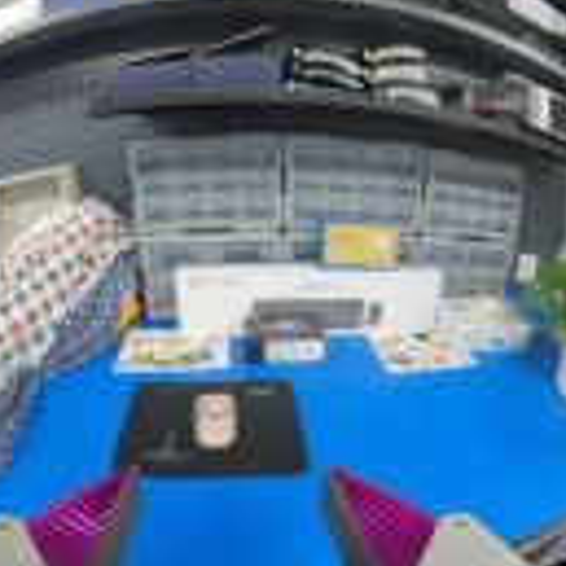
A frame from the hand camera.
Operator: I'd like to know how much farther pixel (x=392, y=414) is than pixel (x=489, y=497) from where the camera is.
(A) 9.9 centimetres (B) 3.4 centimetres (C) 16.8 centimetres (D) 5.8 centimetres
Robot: C
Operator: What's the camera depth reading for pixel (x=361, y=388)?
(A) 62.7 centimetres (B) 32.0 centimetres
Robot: A
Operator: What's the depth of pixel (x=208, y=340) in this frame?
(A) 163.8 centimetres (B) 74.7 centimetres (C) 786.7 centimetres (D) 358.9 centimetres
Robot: B
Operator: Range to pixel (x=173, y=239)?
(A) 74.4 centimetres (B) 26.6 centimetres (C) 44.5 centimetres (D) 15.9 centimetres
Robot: A
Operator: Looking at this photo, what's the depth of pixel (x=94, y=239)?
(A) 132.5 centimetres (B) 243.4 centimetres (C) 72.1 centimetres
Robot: C
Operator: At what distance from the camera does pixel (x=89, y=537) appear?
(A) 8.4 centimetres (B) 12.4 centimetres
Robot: A
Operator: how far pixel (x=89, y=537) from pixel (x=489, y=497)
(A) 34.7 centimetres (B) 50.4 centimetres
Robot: B
